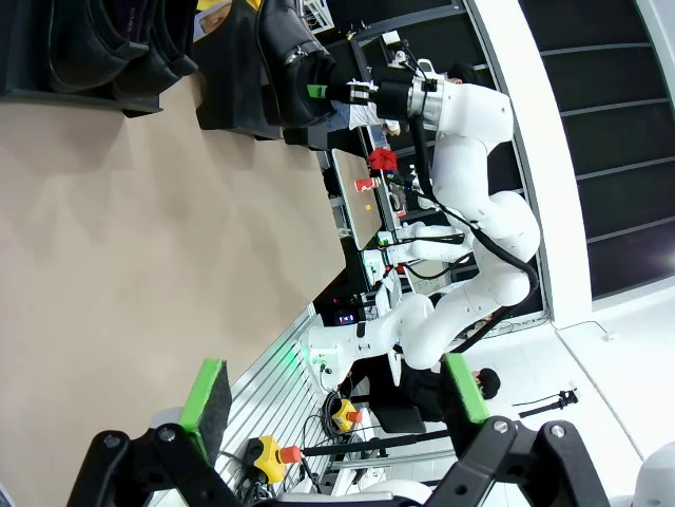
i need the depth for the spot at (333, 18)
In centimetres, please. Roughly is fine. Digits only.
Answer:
390
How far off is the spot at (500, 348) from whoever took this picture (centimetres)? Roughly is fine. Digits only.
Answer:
376
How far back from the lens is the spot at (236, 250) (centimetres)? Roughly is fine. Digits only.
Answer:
62
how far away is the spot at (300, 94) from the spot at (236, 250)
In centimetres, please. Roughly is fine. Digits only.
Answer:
28
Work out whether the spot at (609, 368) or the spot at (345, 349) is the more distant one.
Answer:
spot at (609, 368)
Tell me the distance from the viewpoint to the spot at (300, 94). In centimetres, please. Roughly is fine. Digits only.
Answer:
58
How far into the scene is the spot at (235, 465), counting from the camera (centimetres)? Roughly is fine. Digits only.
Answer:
66
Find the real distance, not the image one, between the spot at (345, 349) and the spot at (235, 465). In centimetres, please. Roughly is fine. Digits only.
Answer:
54
